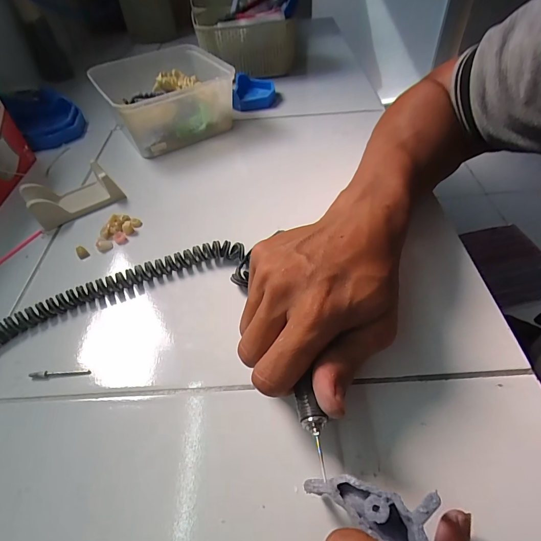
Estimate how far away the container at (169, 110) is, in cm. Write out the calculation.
Opposite edges: (114, 113), (235, 72)
Physical size ~ 17.6 cm
Apparent size = sqrt((235 - 114)**2 + (113 - 72)**2) = 128 px
Focal length ~ 350 px
Depth = focal length * physical size / apparent size = 350 * 17.6 / 128 = 48.1 cm
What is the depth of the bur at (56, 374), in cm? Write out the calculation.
Opposite edges: (28, 375), (90, 374)
Physical size ~ 4.6 cm
Apparent size = sqrt((90 - 28)**2 + (375 - 374)**2) = 62 px
Depth = focal length * physical size / apparent size = 350 * 4.6 / 62 = 26.0 cm
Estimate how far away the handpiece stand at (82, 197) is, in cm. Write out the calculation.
Opposite edges: (28, 211), (109, 176)
Physical size ~ 9.6 cm
Apparent size = sqrt((109 - 28)**2 + (211 - 176)**2) = 88 px
Depth = focal length * physical size / apparent size = 350 * 9.6 / 88 = 38.2 cm
